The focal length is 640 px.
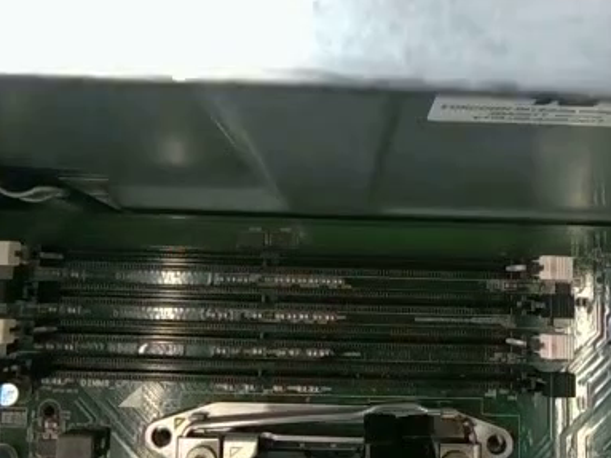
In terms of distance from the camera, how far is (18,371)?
174 mm

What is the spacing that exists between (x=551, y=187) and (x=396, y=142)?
0.053 meters

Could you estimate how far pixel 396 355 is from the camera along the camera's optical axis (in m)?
0.180

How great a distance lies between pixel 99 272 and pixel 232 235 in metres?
0.039

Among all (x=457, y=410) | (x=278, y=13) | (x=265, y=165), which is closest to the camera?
(x=278, y=13)

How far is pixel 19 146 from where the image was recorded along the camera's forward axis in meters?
0.130

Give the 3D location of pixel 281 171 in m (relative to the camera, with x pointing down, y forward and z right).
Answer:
(-0.012, 0.131, -0.005)

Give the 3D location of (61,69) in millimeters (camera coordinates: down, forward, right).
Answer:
(-9, 38, -14)

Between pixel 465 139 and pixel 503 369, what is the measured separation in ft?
0.334

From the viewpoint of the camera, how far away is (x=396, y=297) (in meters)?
0.181

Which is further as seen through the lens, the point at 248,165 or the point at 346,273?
the point at 346,273

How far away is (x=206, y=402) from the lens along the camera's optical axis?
0.182 metres

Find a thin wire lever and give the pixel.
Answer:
[281,420]

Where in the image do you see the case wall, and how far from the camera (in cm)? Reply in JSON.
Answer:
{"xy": [334, 16], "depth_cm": 3.7}

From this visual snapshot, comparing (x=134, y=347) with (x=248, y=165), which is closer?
(x=248, y=165)

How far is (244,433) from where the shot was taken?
0.584 ft

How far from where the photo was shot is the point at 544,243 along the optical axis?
180 mm

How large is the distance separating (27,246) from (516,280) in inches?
5.31

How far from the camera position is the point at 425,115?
0.275 feet
